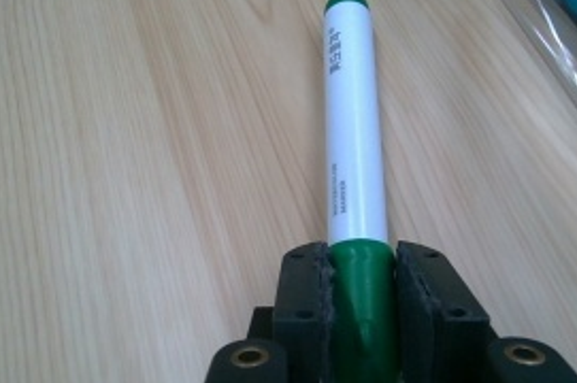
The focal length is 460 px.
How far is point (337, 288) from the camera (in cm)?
8.8
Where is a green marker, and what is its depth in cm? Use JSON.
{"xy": [354, 162], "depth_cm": 10.0}
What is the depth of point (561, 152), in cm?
13.2
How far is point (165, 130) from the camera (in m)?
0.138
